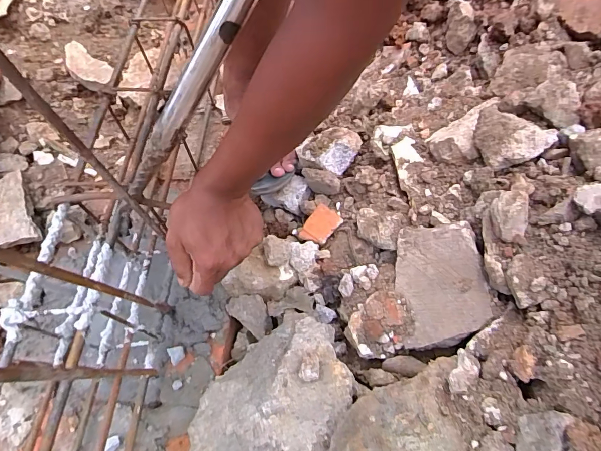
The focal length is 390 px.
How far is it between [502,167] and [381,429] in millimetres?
317

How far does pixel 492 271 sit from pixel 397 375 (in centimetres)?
16.9

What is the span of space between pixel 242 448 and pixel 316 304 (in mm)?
189

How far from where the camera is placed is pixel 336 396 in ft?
1.295

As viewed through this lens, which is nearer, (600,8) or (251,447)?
(251,447)

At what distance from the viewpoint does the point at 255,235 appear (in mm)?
454

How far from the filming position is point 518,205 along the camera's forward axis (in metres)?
0.371

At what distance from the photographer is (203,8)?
88.0cm

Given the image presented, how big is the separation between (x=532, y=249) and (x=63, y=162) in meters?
0.745

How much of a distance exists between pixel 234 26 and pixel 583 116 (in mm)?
391

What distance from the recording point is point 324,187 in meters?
0.589

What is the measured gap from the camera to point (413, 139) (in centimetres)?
53.9

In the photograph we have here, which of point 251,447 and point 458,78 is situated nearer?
point 251,447

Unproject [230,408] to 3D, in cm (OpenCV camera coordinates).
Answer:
(-7.7, 20.3, 43.4)

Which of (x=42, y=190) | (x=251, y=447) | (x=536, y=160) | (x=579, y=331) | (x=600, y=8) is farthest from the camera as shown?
(x=42, y=190)

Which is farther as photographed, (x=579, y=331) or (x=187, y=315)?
(x=187, y=315)

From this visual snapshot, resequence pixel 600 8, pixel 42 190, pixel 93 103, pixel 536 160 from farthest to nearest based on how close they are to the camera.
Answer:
pixel 93 103 > pixel 42 190 > pixel 600 8 > pixel 536 160

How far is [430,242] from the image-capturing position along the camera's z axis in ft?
1.486

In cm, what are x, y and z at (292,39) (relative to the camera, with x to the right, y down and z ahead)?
(-0.6, -14.0, 29.3)

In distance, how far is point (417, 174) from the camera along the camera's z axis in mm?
503

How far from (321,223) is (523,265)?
28.9 centimetres

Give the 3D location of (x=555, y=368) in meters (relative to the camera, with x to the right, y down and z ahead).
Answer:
(0.214, 0.120, 0.314)

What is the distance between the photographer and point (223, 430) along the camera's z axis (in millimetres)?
425
